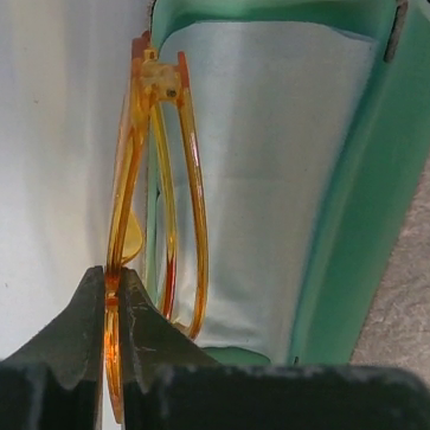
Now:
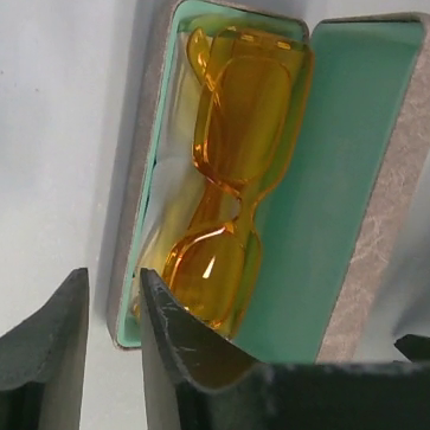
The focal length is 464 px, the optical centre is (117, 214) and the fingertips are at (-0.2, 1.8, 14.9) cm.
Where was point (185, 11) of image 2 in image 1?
[173, 0]
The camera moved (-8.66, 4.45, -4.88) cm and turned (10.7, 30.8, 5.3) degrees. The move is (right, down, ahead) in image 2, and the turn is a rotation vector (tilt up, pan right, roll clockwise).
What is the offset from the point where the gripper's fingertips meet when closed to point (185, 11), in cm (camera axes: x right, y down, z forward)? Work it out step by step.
Match in image 1: (173, 0)
Lens distortion: small
Corrected for the turn = (173, 0) rotated by (-10.7, -30.8, -5.3) degrees = (-102, 92)
Disparity in x = -102 − 185 = -287 px
Pixels from centre = -102 − 117 = -219 px
Depth = (focal length × move right − pixels from centre × move ahead) ÷ disparity = (464 × (-8.66) − (-219) × (-4.88)) ÷ (-287) = (-4018.24 − 1068.72) ÷ (-287) = -5086.96 ÷ (-287) = 17.7 cm
Right of the camera = (x − centre x) × depth ÷ focal length = (185 − 117) × 17.7 ÷ 464 = 2.6 cm
Down from the camera = (y − centre y) × depth ÷ focal length = (11 − 214) × 17.7 ÷ 464 = -7.7 cm
From the fingertips = (right, down, depth) − fingertips = (2.6, -7.7, 17.7) − (-0.2, 1.8, 14.9) = (2.8, -9.5, 2.8) cm
Is that point where the fingertips would close? no
